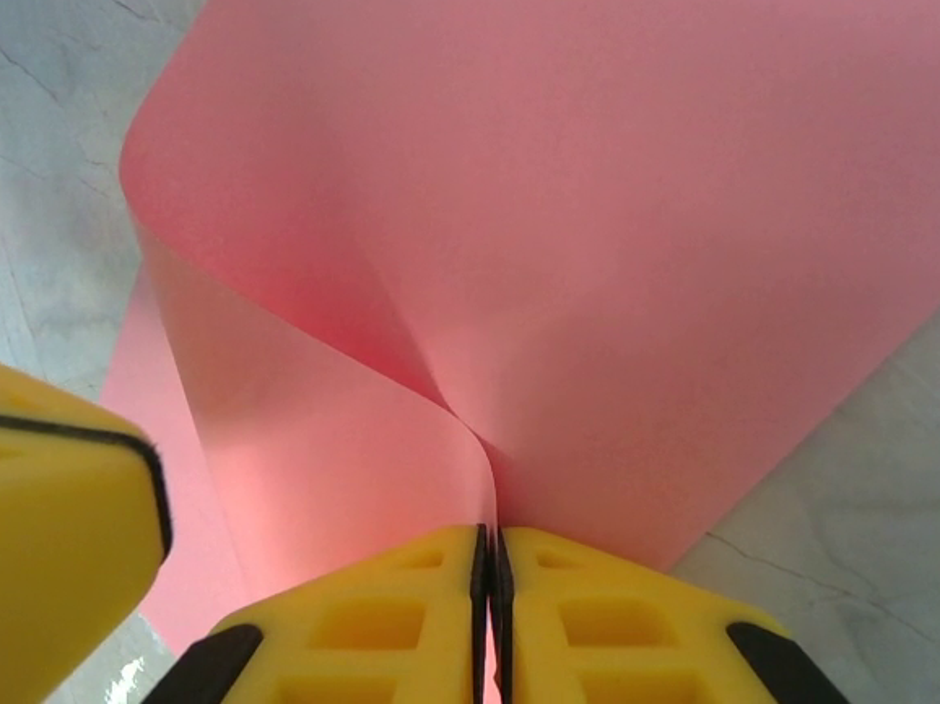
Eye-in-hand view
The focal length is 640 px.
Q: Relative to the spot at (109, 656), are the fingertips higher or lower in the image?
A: higher
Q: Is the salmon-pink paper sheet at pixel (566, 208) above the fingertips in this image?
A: yes
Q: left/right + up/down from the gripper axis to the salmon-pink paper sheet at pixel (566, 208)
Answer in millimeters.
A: right 9 millimeters and up 50 millimeters
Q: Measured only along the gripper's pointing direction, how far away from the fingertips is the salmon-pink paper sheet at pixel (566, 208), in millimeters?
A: 7 millimeters
